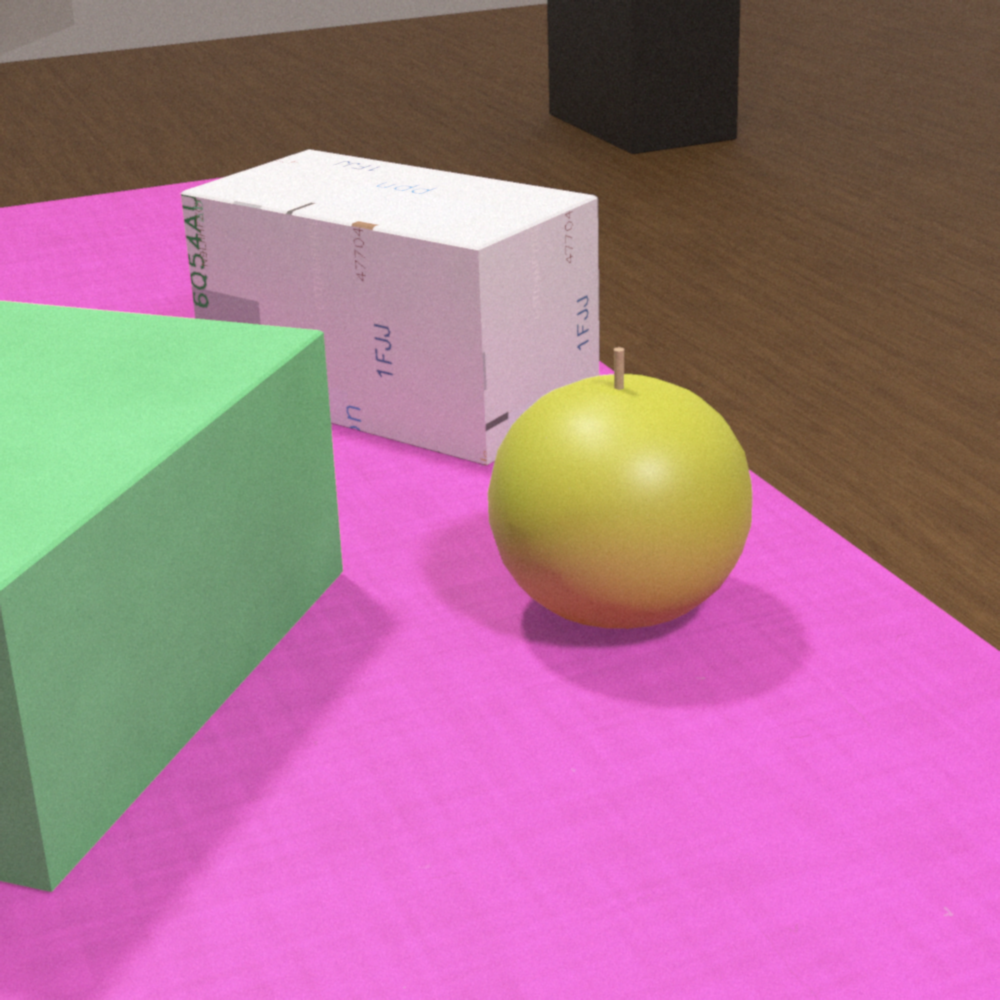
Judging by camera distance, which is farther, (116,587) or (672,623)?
(672,623)

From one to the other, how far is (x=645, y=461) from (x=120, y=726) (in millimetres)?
136

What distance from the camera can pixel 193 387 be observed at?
0.42m

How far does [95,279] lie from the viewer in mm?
727

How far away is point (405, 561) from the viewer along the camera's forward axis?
19.16 inches

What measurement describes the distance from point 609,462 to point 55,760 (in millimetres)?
145

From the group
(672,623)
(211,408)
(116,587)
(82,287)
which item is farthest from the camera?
(82,287)

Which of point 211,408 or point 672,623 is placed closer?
point 211,408

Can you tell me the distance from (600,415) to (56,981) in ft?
0.59

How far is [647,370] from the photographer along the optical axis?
8.209 feet

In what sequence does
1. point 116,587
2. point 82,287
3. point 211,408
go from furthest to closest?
point 82,287 → point 211,408 → point 116,587

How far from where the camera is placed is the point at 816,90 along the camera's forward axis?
4085 millimetres

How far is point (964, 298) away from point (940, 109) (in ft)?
4.23

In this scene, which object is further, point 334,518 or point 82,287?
point 82,287

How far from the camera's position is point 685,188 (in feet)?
11.03

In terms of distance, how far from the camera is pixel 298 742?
40.6cm

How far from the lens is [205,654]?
16.11 inches

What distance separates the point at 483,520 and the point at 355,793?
13.8 centimetres

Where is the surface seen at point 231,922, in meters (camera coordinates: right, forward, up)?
(-0.054, 0.348, -0.084)

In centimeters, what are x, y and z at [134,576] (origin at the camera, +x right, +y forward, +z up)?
(-7.9, 37.4, -1.6)

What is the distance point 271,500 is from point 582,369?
0.559ft

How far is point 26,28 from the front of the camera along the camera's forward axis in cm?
494.0

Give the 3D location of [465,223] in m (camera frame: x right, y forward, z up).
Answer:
(-0.011, 0.534, 0.085)
